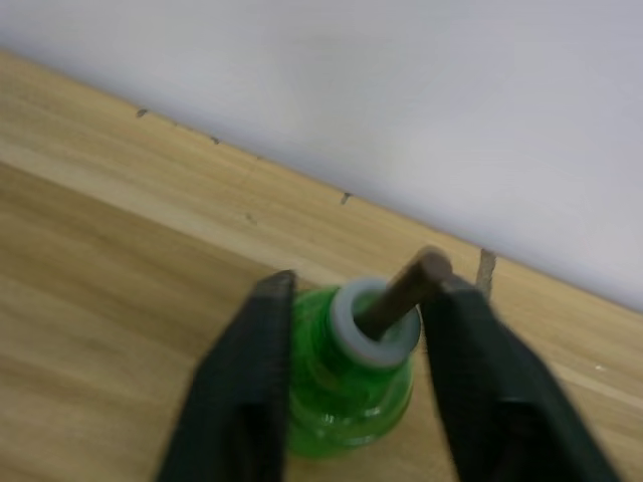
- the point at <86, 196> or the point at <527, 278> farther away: The point at <527, 278>
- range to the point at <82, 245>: 13.0 cm
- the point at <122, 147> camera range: 15.9 cm
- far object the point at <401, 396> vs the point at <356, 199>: The point at <356, 199>
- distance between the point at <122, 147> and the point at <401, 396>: 14.2 cm
